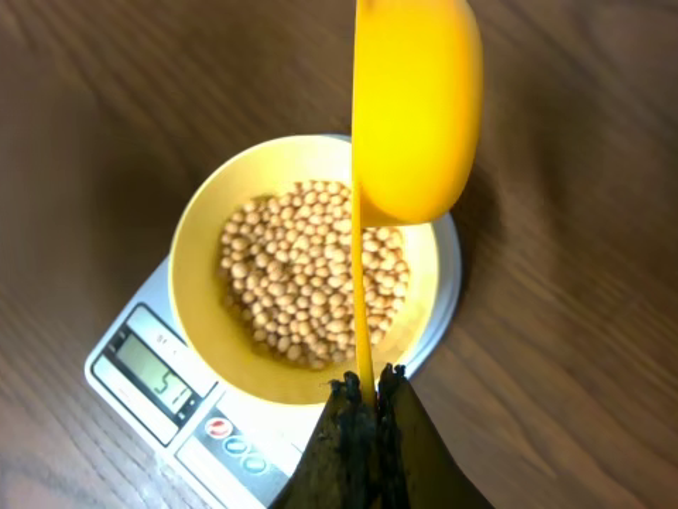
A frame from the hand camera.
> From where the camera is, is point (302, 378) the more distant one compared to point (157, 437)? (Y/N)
N.
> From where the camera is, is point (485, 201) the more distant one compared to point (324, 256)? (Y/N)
Y.
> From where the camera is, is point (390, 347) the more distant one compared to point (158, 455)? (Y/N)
N.
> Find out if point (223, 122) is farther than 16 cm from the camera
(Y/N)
Y.
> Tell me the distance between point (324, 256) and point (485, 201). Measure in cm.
11.0 cm.
